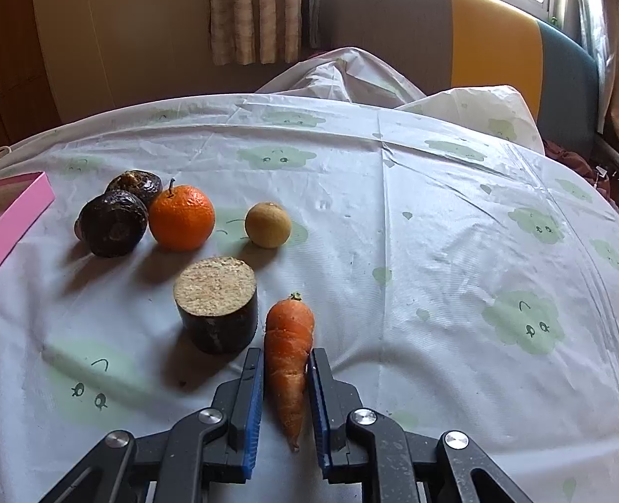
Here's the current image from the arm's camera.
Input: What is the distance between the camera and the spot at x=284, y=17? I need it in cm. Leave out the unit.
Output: 76.4
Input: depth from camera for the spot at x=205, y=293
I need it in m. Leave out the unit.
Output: 0.113
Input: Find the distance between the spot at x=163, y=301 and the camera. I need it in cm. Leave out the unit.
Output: 14.0
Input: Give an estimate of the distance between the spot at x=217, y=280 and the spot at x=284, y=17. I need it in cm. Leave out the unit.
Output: 100.4
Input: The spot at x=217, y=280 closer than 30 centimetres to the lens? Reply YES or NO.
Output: YES
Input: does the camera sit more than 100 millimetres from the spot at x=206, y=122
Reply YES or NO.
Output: YES
